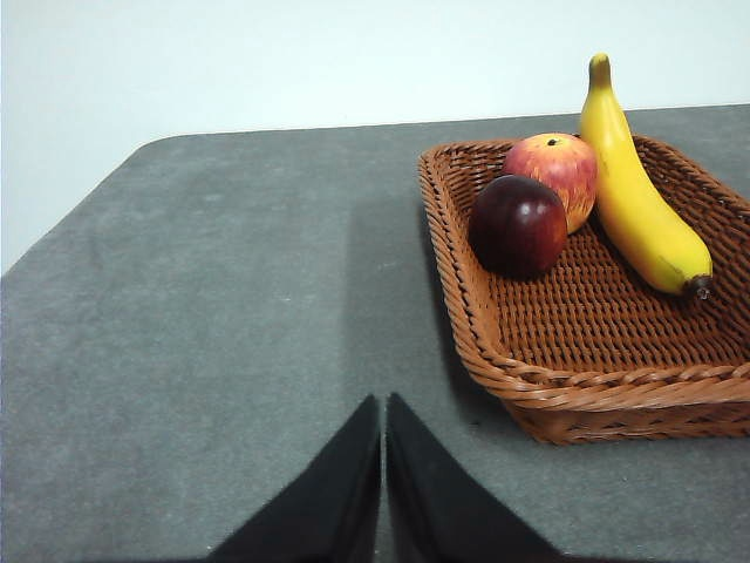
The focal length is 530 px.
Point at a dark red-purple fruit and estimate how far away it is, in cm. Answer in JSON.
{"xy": [517, 222], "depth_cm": 32.9}
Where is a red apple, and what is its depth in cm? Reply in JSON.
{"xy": [556, 158], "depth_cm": 36.8}
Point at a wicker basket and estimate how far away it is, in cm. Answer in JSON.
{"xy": [590, 354], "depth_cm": 29.5}
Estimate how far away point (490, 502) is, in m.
0.078
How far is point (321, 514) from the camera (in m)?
0.075
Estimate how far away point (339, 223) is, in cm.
46.6
